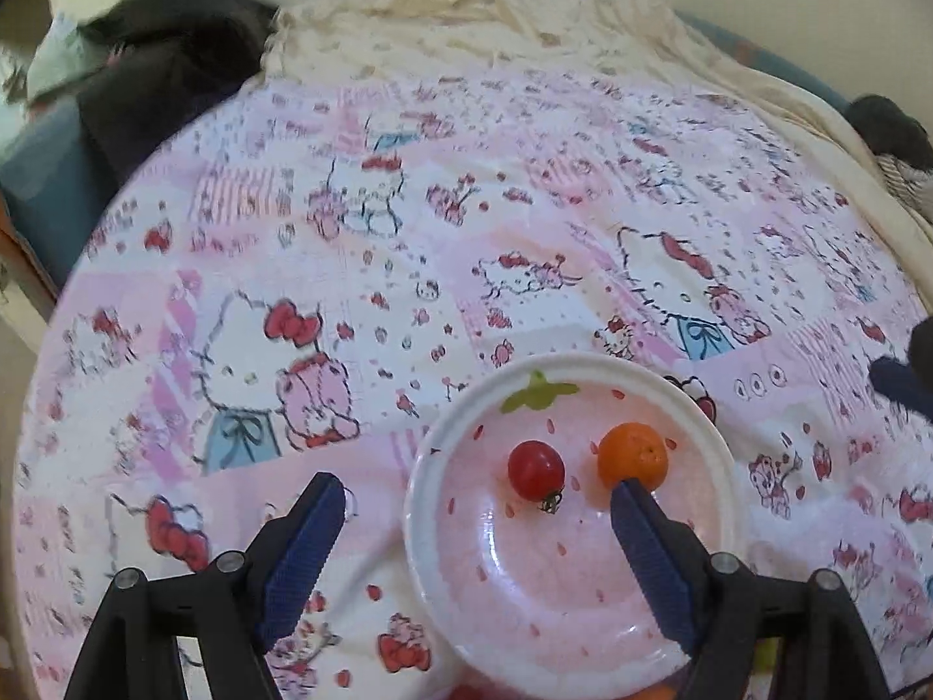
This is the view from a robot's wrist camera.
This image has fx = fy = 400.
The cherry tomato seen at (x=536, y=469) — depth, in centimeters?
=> 20.3 cm.
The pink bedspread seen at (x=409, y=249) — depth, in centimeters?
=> 29.5 cm.
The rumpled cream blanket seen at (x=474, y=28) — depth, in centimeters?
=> 77.1 cm.
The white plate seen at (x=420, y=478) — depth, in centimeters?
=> 19.5 cm.
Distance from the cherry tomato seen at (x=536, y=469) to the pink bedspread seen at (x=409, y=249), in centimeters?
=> 19.0 cm.
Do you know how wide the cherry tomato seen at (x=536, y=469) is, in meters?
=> 0.030 m.
